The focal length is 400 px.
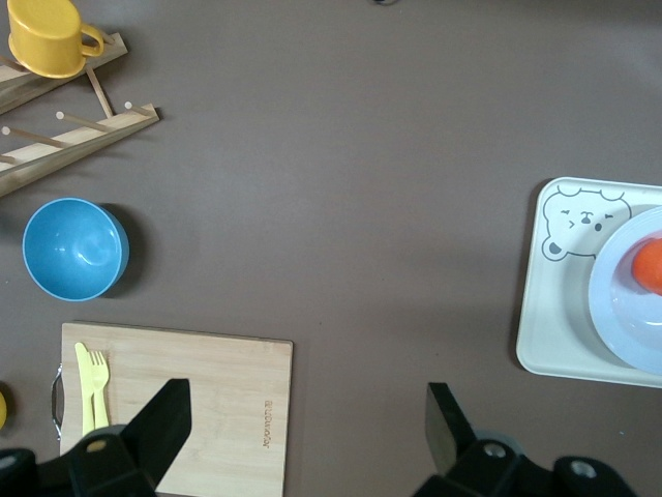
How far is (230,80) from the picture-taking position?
1.789 feet

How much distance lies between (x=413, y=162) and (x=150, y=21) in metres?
0.408

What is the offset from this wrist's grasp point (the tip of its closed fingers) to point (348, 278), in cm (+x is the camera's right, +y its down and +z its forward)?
(2.9, -2.8, 39.3)

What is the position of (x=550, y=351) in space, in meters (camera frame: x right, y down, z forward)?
(0.296, 0.135, 0.545)

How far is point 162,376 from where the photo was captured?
0.566 metres

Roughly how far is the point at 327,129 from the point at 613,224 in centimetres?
40.5

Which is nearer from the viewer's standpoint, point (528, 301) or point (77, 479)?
point (77, 479)

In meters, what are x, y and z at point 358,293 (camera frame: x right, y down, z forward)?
(0.034, 0.056, 0.558)

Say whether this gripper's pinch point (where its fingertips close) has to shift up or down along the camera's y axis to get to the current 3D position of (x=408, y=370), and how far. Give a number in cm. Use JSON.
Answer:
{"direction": "down", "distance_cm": 10.2}

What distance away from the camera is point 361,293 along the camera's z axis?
1.830 ft

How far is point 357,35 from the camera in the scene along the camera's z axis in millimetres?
533

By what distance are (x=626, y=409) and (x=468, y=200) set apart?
364 mm

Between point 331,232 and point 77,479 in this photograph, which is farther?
point 331,232

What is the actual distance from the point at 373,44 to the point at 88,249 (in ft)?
1.591

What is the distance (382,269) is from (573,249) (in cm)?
25.8

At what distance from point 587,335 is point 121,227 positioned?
0.648 m

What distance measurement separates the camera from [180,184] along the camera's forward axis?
1.835 ft

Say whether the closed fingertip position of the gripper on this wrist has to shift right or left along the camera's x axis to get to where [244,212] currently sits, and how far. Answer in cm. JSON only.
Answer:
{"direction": "left", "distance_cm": 11.4}

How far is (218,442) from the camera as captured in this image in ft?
1.864

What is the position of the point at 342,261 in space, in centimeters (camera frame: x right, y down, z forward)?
(1.2, 1.2, 55.6)

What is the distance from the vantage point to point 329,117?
21.38 inches

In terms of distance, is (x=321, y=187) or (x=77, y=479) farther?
(x=321, y=187)

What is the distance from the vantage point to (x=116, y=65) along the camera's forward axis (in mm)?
551

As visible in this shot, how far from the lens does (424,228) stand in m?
0.548

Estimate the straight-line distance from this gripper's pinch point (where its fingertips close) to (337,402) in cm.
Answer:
43.2
